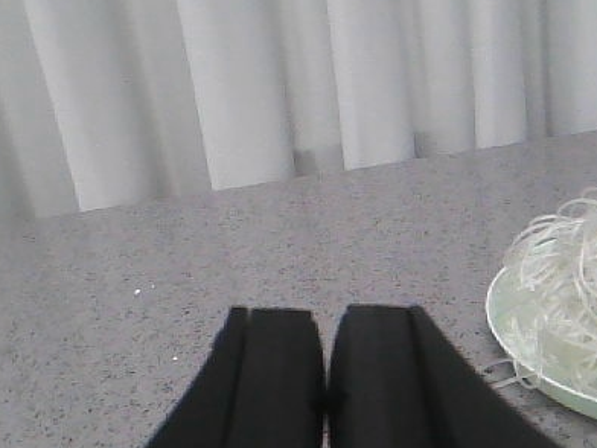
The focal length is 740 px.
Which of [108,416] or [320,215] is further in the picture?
[320,215]

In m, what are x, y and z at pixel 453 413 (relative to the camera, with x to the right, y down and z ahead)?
(0.017, 0.021, 0.083)

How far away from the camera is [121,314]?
539 millimetres

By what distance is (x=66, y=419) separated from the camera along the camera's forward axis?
438mm

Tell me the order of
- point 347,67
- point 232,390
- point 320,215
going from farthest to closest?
point 347,67 → point 320,215 → point 232,390

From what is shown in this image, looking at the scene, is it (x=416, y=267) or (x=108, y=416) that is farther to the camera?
(x=416, y=267)

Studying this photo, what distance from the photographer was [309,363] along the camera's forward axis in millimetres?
101

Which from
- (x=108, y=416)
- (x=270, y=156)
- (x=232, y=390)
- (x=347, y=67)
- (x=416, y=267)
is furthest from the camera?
(x=270, y=156)

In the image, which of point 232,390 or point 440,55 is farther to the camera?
point 440,55

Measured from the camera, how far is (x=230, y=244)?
2.019ft

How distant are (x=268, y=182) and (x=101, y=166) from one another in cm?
16.2

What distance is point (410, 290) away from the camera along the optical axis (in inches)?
19.84

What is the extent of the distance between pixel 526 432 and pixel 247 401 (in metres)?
0.03

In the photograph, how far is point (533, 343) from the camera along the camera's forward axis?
38.1cm

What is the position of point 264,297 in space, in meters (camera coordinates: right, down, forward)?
(-0.024, 0.052, 0.528)

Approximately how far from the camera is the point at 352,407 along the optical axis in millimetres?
92

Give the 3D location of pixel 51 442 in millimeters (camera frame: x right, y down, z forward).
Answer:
(-134, 118, 421)

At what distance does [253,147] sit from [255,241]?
14.2cm

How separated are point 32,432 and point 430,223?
0.32 meters

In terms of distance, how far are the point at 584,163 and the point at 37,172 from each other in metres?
0.52

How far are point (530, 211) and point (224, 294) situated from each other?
0.813 feet

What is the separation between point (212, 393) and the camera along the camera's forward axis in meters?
0.09

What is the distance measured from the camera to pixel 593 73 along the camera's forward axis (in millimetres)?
699
